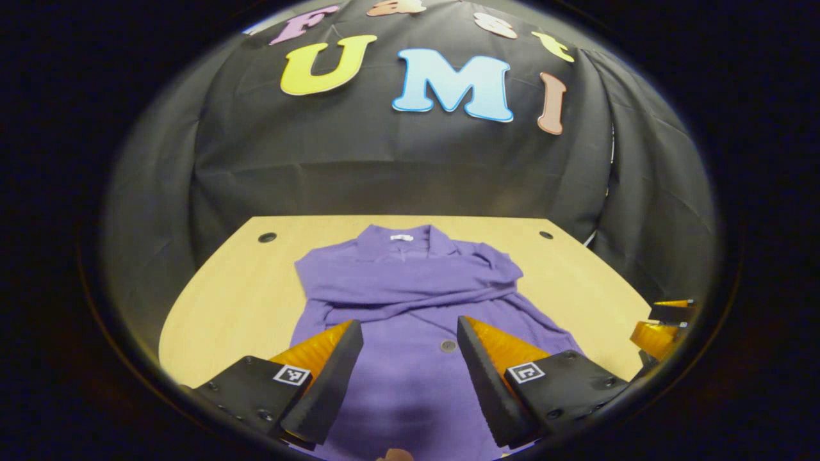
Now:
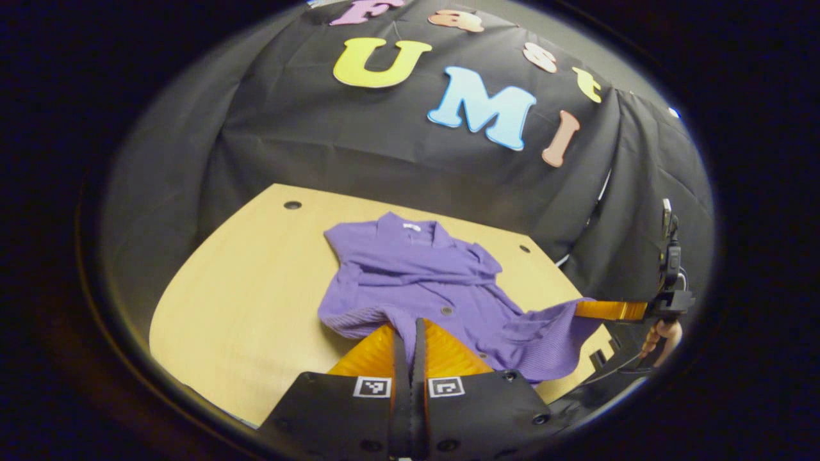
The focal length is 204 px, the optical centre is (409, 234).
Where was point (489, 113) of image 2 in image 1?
[461, 88]
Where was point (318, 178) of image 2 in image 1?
[295, 201]
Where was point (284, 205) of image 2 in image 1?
[259, 239]
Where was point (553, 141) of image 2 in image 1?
[544, 106]
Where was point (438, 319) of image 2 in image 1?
[438, 357]
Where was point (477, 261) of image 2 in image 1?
[488, 267]
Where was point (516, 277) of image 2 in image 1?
[542, 274]
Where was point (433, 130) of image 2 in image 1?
[403, 120]
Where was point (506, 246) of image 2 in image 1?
[523, 236]
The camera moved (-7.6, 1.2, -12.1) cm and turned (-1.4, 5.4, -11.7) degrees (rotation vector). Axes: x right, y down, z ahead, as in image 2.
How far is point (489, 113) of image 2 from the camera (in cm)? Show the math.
In image 1: (461, 88)
Lens distortion: too large to triangulate
Depth ≈ 62.9 cm
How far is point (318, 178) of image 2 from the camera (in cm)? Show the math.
In image 1: (295, 201)
Lens distortion: too large to triangulate
Depth ≈ 75.3 cm
